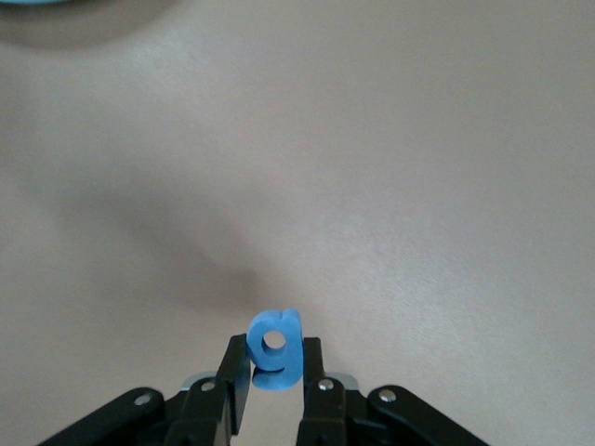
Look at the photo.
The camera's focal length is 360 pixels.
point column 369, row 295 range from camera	22.0 centimetres
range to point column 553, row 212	22.8 centimetres
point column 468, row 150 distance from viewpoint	22.5 centimetres
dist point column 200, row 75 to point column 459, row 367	24.0 centimetres
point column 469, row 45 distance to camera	22.5 centimetres
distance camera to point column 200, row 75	21.5 centimetres
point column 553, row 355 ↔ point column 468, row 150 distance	14.2 centimetres
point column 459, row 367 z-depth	22.4 centimetres
